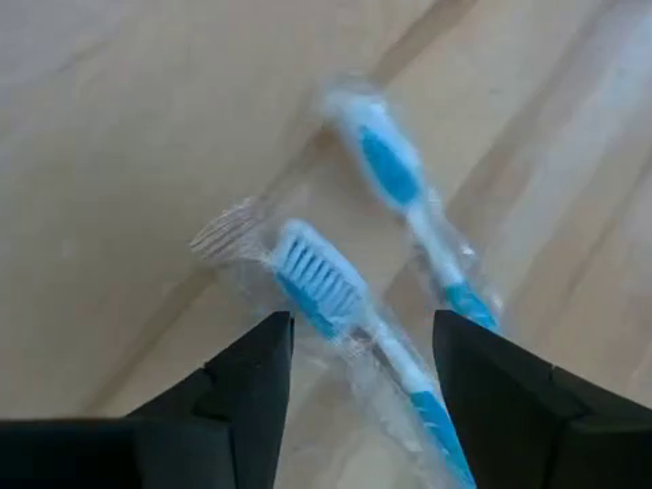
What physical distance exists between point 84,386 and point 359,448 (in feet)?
0.26

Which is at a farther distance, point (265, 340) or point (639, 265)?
point (639, 265)

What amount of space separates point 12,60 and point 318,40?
0.07 metres

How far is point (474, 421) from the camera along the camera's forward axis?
0.08m

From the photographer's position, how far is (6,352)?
0.281 feet

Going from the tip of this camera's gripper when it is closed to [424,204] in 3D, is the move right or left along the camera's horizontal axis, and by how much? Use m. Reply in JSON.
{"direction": "right", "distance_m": 0.021}

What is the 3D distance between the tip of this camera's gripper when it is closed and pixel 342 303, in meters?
0.008

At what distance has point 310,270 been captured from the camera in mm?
109

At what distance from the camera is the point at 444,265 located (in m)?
0.14

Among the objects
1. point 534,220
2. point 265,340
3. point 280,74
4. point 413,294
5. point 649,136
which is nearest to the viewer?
point 265,340

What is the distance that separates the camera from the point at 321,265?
11.0cm

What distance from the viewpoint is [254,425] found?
70 millimetres

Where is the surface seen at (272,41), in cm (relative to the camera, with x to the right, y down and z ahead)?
(-1.3, -4.9, 10.6)

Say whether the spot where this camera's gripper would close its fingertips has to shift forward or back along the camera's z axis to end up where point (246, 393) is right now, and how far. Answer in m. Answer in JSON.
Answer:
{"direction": "back", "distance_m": 0.044}

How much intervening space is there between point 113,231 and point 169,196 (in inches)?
0.55

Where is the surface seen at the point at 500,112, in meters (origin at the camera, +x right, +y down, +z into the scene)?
(0.057, -0.043, 0.144)

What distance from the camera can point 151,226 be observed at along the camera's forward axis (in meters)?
0.10

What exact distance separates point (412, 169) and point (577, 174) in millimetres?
84

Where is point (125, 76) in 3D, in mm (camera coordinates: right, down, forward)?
(-42, -35, 92)

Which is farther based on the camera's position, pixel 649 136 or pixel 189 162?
pixel 649 136

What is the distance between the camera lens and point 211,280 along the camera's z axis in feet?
0.34

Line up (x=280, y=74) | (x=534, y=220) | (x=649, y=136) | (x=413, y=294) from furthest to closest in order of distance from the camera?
(x=649, y=136) > (x=534, y=220) > (x=413, y=294) > (x=280, y=74)

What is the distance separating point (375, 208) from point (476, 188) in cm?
3.9

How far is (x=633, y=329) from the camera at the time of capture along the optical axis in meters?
0.20

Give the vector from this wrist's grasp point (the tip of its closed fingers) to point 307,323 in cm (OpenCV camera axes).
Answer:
(-1.3, 0.1, 0.8)

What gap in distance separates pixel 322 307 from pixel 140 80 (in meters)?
0.07

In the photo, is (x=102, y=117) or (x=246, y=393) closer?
(x=246, y=393)
